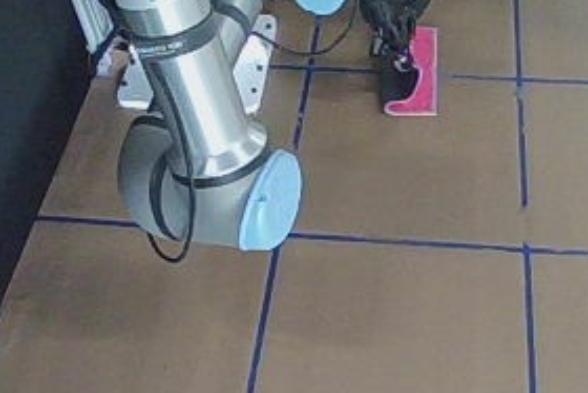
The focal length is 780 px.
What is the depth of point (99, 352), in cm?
113.3
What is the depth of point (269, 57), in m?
1.470
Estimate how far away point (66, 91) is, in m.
1.554
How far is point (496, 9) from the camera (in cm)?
158.3
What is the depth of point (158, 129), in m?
0.953
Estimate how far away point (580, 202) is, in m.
1.299
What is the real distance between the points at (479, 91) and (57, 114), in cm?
82.9
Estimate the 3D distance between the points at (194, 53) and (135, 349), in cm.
53.5
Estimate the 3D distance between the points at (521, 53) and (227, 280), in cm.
73.7
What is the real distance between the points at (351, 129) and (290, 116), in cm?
11.4
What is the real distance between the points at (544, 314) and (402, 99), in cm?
48.8
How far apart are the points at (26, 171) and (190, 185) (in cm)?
74.1
